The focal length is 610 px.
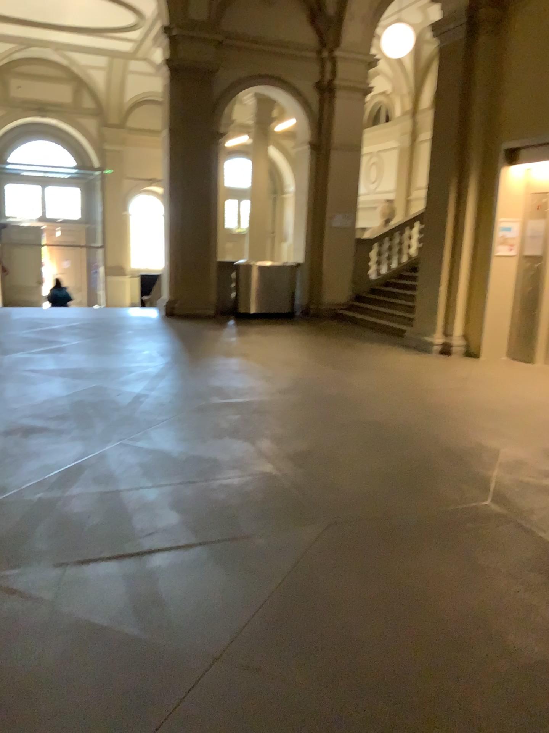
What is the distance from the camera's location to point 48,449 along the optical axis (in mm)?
4047

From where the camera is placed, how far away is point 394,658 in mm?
2146

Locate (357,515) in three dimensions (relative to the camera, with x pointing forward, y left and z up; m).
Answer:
(3.26, -0.44, -0.80)

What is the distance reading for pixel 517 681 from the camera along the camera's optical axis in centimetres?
206

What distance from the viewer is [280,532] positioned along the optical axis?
3.03m

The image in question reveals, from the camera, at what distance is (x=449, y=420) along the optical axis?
196 inches

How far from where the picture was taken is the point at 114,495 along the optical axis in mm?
3385

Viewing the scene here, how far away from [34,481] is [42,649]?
1.57 metres

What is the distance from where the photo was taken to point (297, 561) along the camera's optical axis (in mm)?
2764

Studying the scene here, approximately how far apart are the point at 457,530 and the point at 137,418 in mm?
2623

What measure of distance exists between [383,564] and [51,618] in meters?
1.41

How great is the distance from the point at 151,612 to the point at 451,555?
1.41 meters

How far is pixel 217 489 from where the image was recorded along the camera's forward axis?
3523 mm

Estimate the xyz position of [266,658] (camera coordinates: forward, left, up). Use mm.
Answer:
(2111, 34, -1014)

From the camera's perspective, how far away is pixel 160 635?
2.22 meters

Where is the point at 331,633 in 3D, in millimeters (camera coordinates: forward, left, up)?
(2270, -208, -995)
